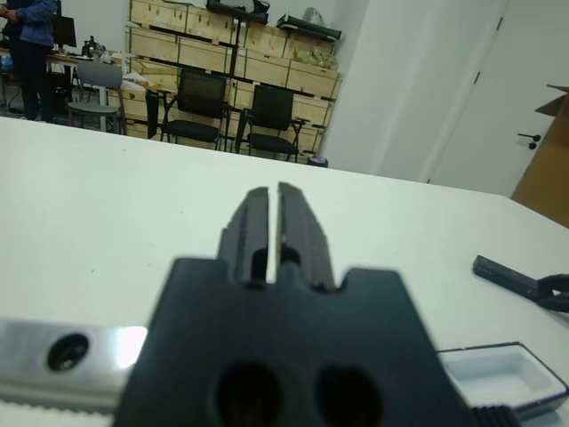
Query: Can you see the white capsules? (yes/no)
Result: No.
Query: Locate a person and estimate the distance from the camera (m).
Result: (x=26, y=36), 1.93 metres
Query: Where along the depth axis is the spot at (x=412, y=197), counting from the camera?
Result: 0.58 metres, roughly.
